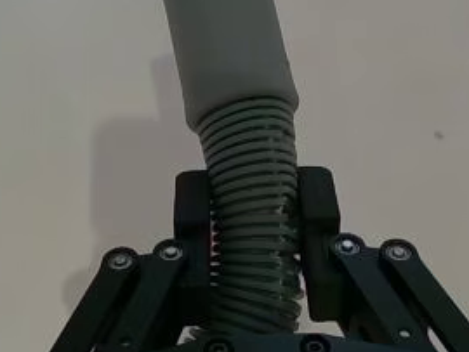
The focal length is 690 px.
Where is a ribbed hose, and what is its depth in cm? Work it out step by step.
Location: (245, 134)
Edge pixels: (212, 217), (293, 214)
Size in pixels = sqrt((293 - 212)**2 + (217 - 214)**2) = 81 px
True size ~ 2.0 cm
Depth = focal length * true size / size in pixels = 690 * 2.0 / 81 = 17.0 cm
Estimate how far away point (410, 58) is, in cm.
41.2
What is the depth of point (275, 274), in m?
0.158
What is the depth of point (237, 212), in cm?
16.3
